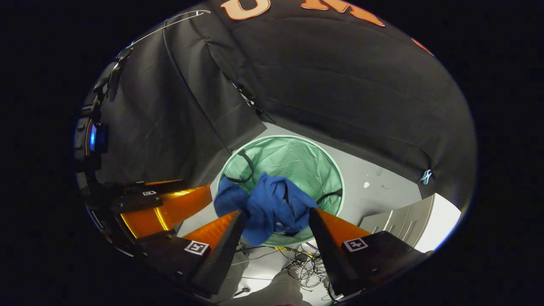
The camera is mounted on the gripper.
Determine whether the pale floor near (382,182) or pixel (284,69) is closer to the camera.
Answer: pixel (284,69)
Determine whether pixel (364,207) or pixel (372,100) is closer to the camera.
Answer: pixel (372,100)
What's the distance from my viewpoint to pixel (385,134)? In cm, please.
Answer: 53.2 centimetres
